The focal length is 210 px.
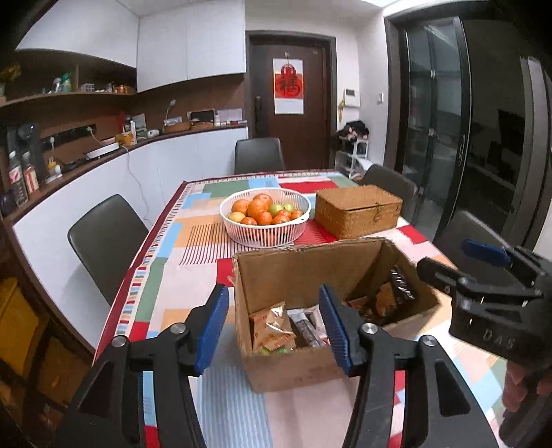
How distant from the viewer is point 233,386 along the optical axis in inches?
9.82

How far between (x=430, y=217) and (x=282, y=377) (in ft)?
5.80

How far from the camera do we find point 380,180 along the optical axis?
857 millimetres

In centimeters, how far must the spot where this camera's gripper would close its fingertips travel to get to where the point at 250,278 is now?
17.4

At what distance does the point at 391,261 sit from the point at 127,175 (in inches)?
60.90

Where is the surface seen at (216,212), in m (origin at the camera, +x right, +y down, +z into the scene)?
(-0.203, -0.080, 0.734)

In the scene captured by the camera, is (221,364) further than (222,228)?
No

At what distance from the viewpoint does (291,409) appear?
21.7cm

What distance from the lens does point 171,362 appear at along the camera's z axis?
0.06m

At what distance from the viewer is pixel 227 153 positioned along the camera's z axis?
1.79 metres

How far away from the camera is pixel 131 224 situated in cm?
76.5

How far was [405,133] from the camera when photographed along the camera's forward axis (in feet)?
4.79

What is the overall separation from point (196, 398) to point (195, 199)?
2.526ft

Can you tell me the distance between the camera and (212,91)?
1680 millimetres

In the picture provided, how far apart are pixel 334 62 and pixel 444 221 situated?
75.42 inches

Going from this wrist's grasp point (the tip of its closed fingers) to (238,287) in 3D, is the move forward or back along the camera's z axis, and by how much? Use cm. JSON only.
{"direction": "forward", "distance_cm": 9.9}

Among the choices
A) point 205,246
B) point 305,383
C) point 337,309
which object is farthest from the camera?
point 205,246

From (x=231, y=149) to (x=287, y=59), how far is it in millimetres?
1269

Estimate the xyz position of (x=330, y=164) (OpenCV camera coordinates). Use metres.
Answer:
(0.660, -0.818, 2.321)

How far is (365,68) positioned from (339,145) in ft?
3.25

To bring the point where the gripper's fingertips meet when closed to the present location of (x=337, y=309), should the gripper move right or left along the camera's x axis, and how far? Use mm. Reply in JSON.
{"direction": "right", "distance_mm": 31}

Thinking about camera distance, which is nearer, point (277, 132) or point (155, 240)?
point (155, 240)

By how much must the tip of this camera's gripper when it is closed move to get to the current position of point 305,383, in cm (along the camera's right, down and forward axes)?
(4.4, 16.8, 10.4)

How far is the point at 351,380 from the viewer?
246mm

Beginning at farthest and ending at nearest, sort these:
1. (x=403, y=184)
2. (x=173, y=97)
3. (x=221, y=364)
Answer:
(x=173, y=97), (x=403, y=184), (x=221, y=364)

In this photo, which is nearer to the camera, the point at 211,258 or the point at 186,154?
the point at 211,258

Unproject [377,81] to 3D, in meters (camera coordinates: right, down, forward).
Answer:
(1.016, -1.498, 1.478)
